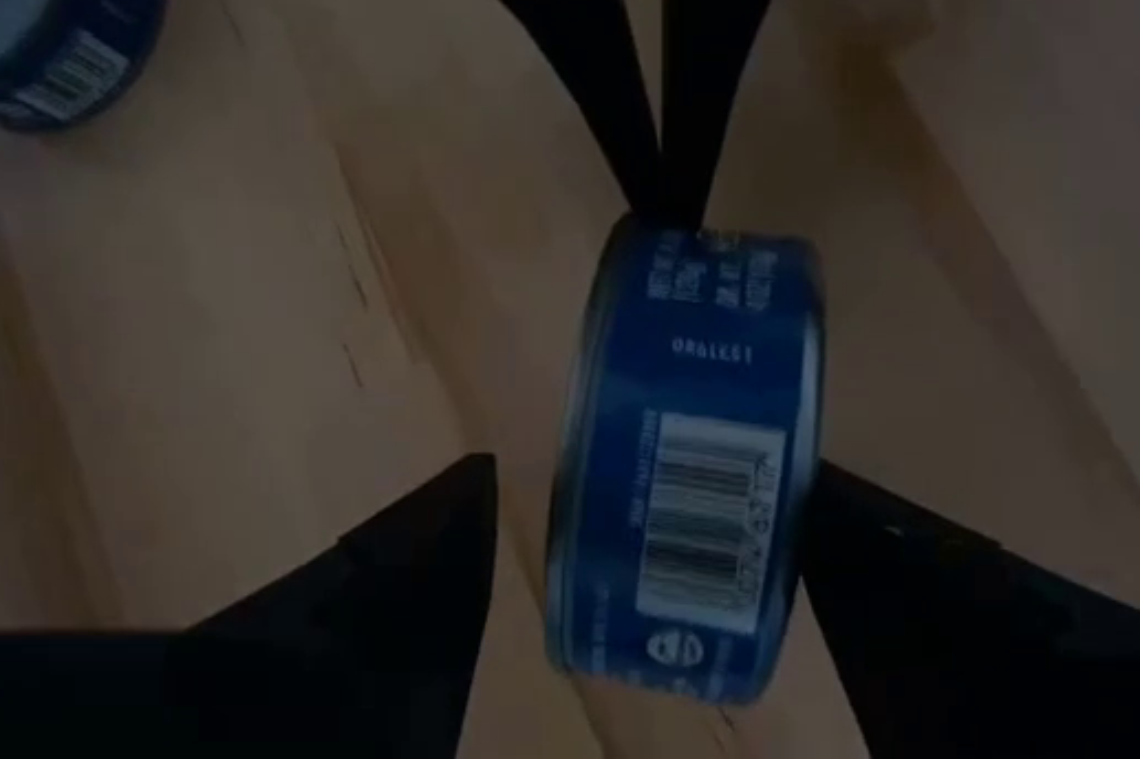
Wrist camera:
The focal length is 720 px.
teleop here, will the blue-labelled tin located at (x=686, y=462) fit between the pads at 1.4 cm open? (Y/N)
N.

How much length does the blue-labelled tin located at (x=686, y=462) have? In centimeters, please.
7.0 cm.

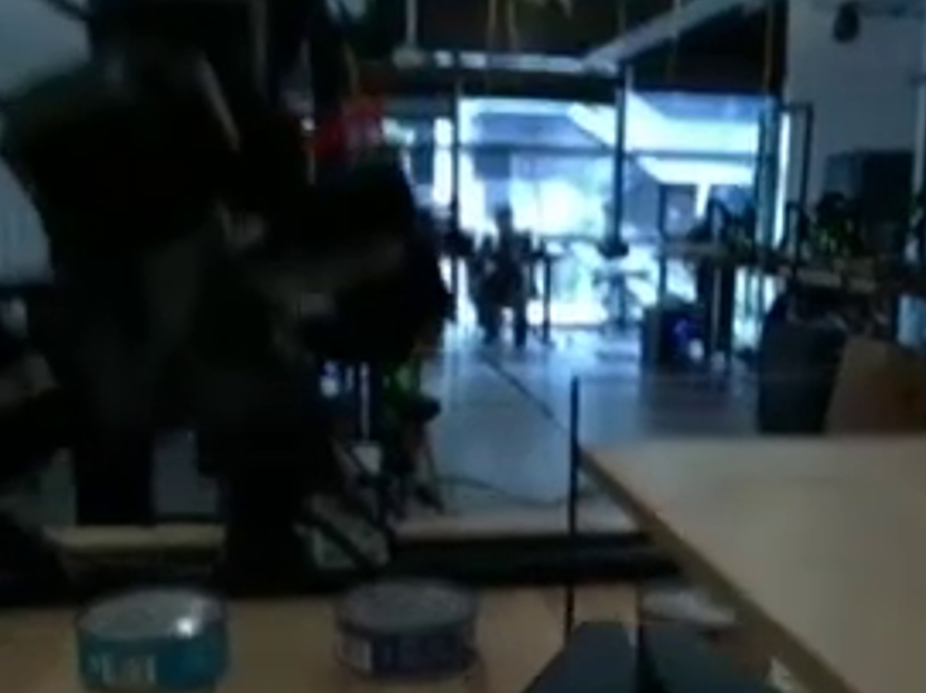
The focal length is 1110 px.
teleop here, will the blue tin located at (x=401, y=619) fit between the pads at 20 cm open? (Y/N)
Y.

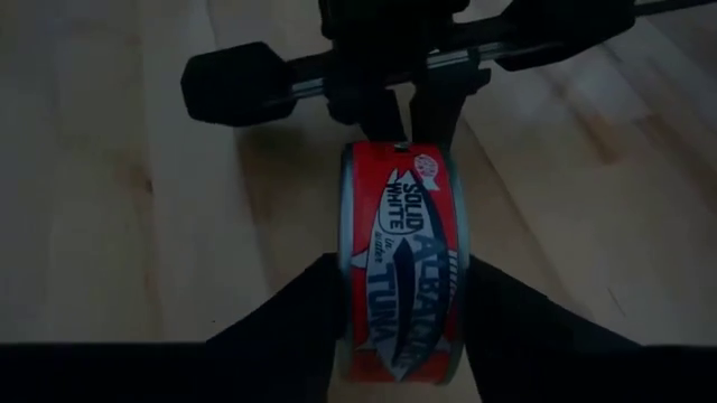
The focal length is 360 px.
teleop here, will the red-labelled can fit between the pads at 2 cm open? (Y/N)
N.

